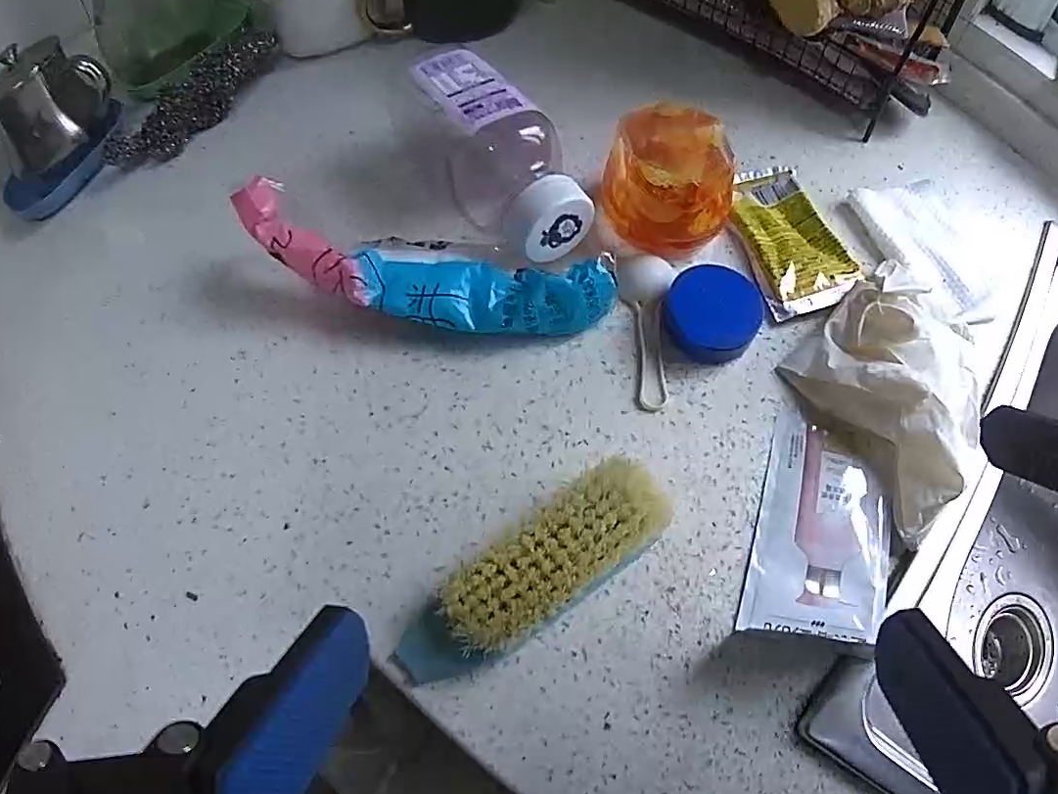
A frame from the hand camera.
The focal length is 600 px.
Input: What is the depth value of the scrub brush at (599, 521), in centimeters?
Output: Roughly 21.1 cm from the viewpoint.
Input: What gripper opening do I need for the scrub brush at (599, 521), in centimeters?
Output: Something like 3.3 cm.
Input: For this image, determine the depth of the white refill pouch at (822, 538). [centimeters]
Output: Somewhere near 23.7 cm.
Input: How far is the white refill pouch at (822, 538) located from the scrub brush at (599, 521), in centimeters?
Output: Somewhere around 9.7 cm.
